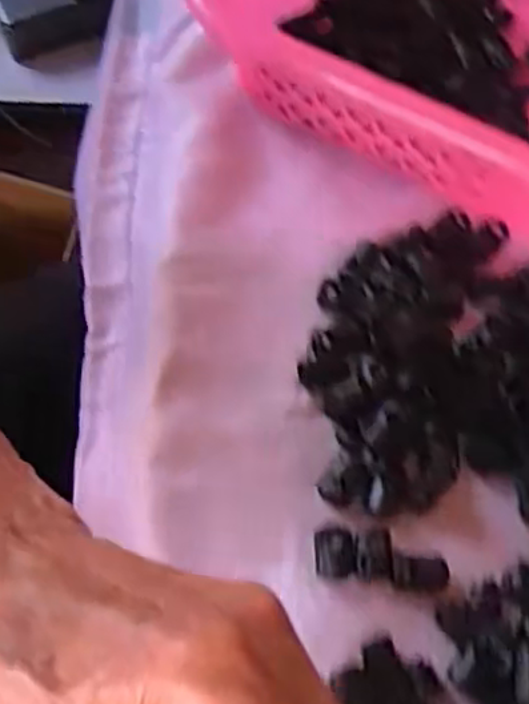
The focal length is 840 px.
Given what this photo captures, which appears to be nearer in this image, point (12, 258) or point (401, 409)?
point (401, 409)

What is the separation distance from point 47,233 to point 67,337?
4.25 inches

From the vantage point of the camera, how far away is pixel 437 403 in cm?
34.5

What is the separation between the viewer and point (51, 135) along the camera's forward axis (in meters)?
0.78

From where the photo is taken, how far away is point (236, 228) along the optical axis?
0.36 meters

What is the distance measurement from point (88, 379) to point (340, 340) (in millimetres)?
111

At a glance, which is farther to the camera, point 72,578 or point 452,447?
point 452,447

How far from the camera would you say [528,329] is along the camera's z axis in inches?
13.78

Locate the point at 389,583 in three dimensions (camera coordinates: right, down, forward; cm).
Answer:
(4.5, 8.5, 31.1)

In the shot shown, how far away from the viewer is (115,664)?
8.13 inches

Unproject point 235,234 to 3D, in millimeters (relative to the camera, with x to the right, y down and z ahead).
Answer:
(-13, -50, 360)

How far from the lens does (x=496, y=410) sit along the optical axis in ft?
1.12

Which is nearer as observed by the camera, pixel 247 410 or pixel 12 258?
pixel 247 410

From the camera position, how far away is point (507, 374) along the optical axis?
0.34 m

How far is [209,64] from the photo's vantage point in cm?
40.9

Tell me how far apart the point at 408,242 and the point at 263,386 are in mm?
90

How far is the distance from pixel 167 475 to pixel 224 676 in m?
0.13

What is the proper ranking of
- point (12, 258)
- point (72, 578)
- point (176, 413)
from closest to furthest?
point (72, 578)
point (176, 413)
point (12, 258)

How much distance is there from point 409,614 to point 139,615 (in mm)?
130

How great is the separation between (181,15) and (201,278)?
153 millimetres

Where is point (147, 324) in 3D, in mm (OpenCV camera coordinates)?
(-49, -12, 351)

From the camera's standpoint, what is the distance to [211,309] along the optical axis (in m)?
0.35

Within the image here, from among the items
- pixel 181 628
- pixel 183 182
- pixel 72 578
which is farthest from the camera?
pixel 183 182
